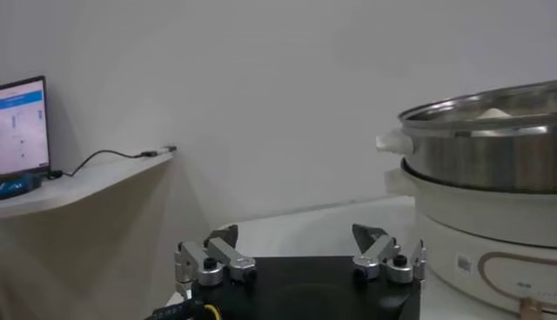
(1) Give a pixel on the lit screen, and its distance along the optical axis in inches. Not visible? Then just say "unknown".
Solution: (22, 126), 27.6 in
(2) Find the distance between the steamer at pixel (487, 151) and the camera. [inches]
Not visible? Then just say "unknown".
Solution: 10.8
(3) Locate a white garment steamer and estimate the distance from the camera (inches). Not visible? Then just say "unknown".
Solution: unknown
